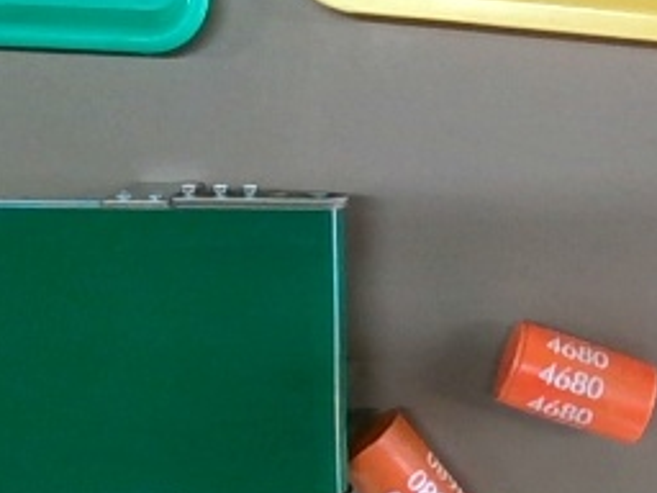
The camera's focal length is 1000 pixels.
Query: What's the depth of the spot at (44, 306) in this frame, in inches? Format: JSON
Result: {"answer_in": 20.2}
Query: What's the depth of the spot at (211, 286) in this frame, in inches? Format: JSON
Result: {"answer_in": 19.7}
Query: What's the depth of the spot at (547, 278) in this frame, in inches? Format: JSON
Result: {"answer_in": 21.6}
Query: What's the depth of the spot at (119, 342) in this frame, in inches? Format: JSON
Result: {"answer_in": 20.1}
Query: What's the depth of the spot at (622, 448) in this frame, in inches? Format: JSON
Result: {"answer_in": 22.2}
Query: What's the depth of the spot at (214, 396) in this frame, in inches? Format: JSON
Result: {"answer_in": 20.1}
